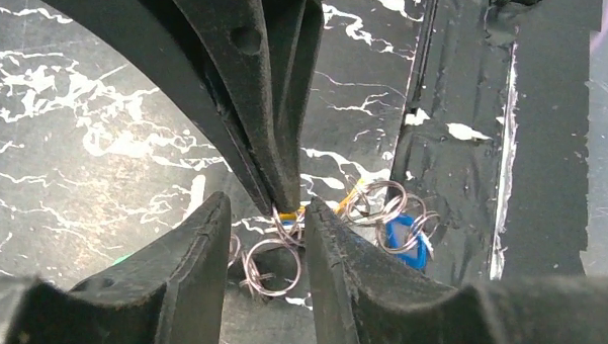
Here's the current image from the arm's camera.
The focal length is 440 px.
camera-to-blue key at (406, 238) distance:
288 millimeters
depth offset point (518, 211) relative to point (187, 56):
181 millimeters
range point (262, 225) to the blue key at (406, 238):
92 millimeters
